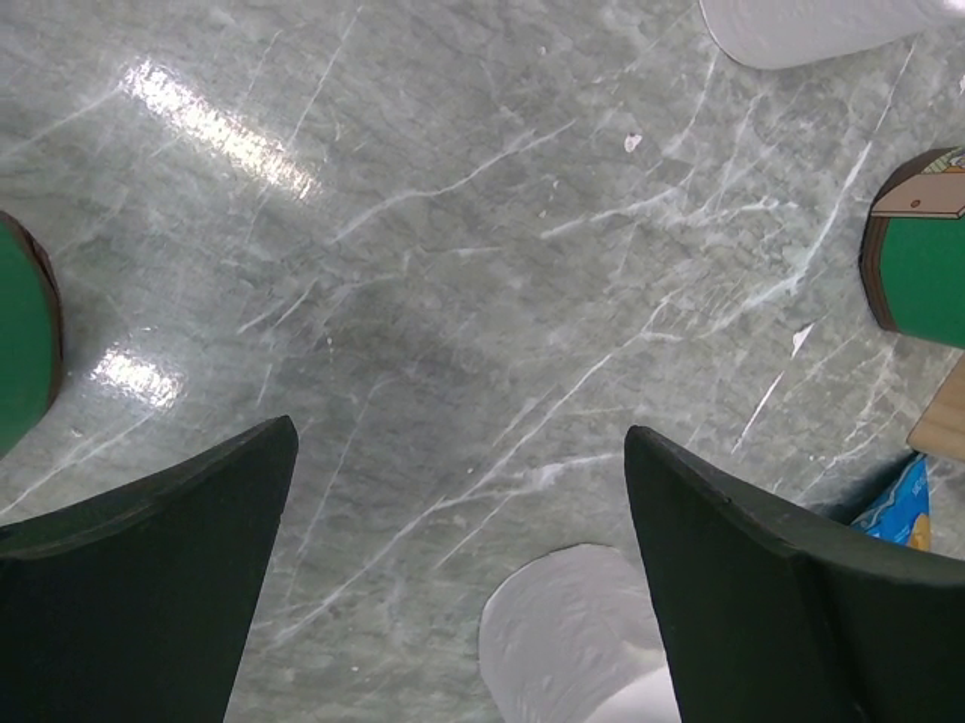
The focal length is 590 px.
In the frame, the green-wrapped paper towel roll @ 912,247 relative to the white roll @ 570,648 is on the right.
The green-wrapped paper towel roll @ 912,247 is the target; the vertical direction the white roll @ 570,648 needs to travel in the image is up.
